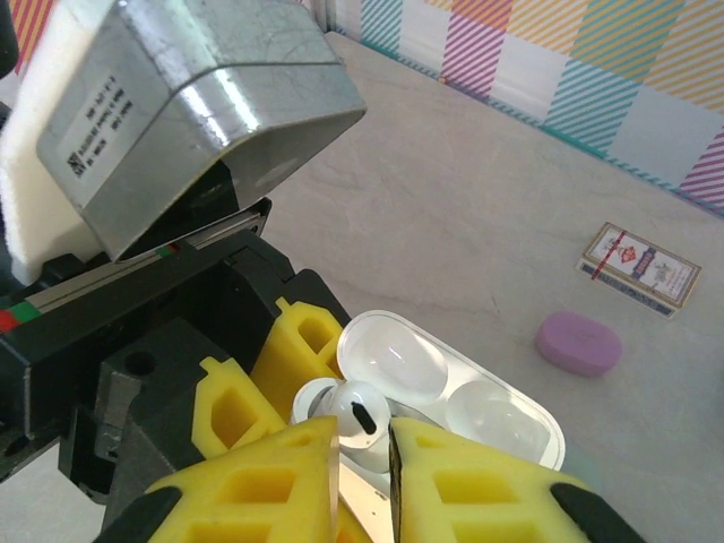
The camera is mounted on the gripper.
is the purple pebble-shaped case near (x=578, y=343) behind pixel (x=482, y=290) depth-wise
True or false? false
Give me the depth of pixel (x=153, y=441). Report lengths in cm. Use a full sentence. Pixel (x=153, y=441) appears at a camera distance of 8.2cm.
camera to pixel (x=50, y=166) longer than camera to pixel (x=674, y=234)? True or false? false
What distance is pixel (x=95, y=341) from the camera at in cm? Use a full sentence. The camera depth at pixel (x=95, y=341) is 8.9cm.
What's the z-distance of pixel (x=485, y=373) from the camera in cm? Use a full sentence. The z-distance from the camera to pixel (x=485, y=373) is 11.0cm.
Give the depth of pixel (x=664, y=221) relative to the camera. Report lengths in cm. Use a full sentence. From where the picture was taken, pixel (x=664, y=221) is about 45.4cm away.
